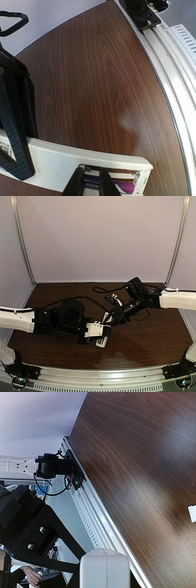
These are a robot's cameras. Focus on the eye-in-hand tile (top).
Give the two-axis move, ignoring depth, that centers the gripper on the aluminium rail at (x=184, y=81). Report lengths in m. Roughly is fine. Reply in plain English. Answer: Adjust 0.18 m to the right and 0.03 m up.
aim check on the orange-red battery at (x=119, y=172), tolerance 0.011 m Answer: No.
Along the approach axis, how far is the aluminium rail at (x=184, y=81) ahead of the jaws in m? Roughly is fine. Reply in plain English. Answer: About 0.16 m.
